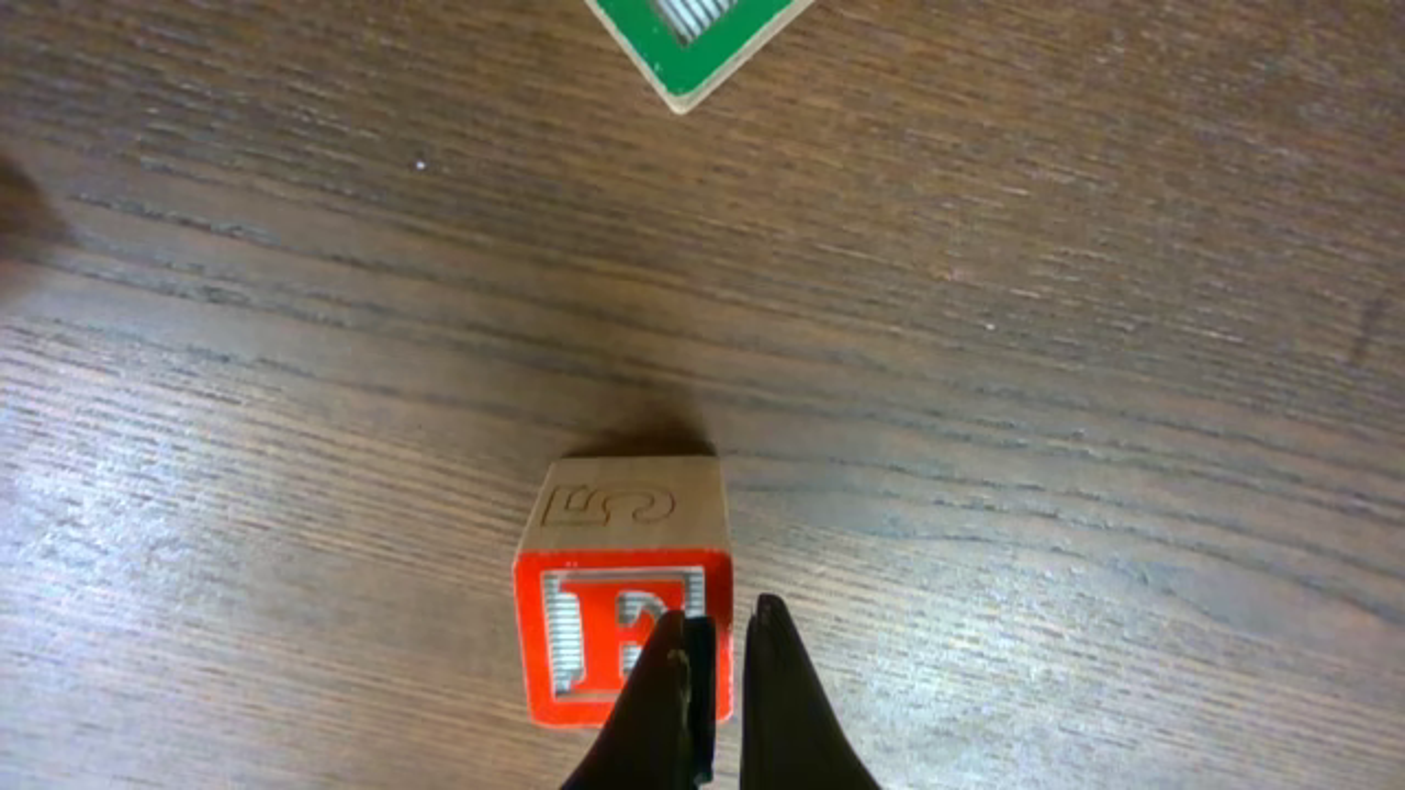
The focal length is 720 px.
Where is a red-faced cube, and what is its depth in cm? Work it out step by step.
Pixel: (626, 547)
Endpoints: (517, 594), (732, 589)
Span in the image = √((732 − 517)² + (594 − 589)²) = 215 px
Actual span ≈ 3.0 cm
Distance = focal length × actual span / span in the image = 720 × 3.0 / 215 = 10.0 cm
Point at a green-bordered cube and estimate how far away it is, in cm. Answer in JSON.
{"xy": [690, 40], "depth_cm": 7.7}
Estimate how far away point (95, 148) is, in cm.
10.8
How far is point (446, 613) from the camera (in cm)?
13.5
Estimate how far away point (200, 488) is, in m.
0.126
